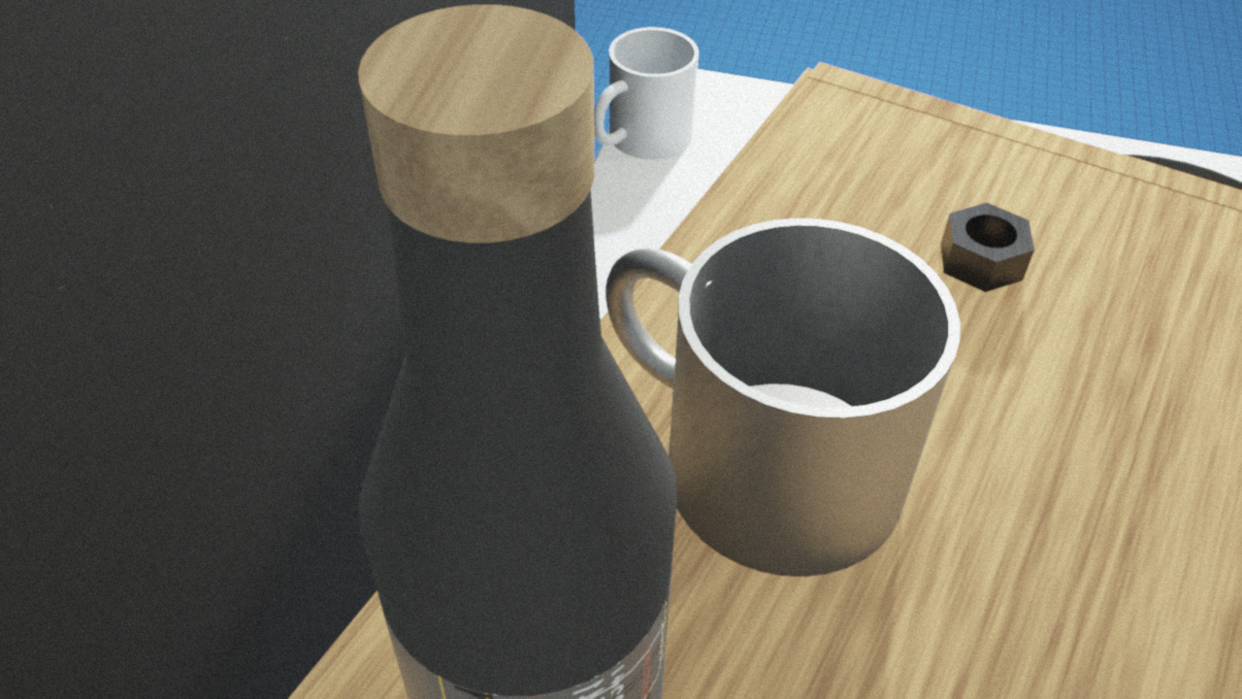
**Which is at a greater distance from the camera, the bottle at pixel [506, 380] or the nut at pixel [985, 260]?**
the nut

**How far is the nut at pixel [985, 260] to the bottle at pixel [506, 380]?**
32.1 centimetres

**Work out how far the spot at [1190, 168] is from the camera's viewpoint.**
93.1 centimetres

**Depth check: which is nearer the camera, the mug at pixel [800, 348] or the spot at [573, 355]?**
the spot at [573, 355]

**Estimate depth: the spot at [559, 49].**
14.5 centimetres

